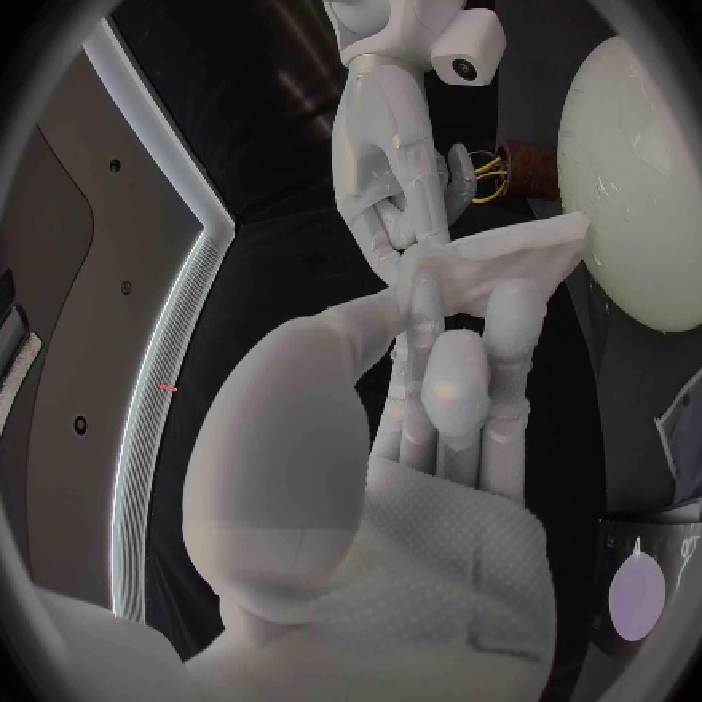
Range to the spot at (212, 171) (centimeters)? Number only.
117.0
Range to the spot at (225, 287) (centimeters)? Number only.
122.0
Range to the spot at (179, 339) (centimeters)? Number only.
114.7
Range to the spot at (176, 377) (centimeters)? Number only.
111.0
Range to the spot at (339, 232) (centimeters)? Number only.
96.4
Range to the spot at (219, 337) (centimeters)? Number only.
105.9
